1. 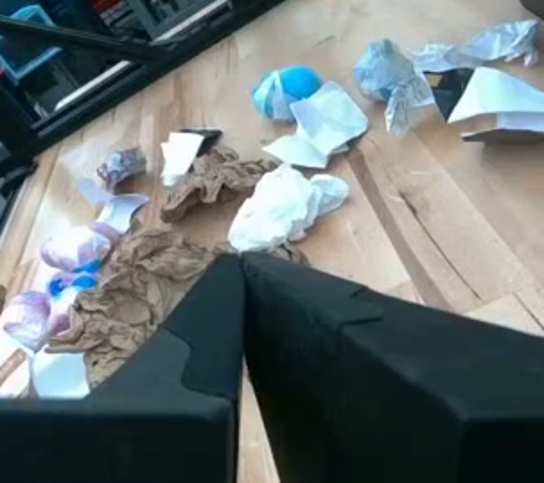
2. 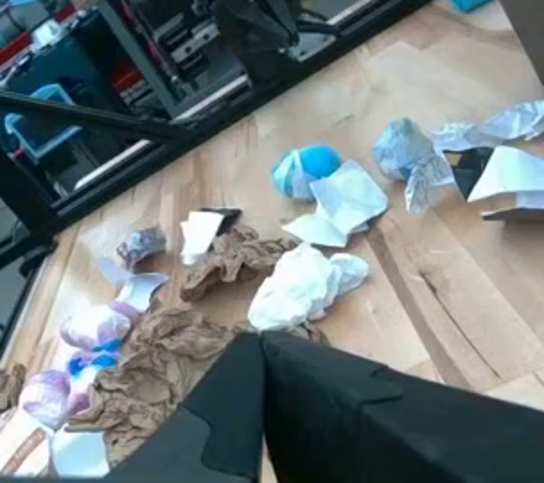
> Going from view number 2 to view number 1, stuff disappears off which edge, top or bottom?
top
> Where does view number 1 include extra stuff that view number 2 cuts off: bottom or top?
bottom
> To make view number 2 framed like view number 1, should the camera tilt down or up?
down
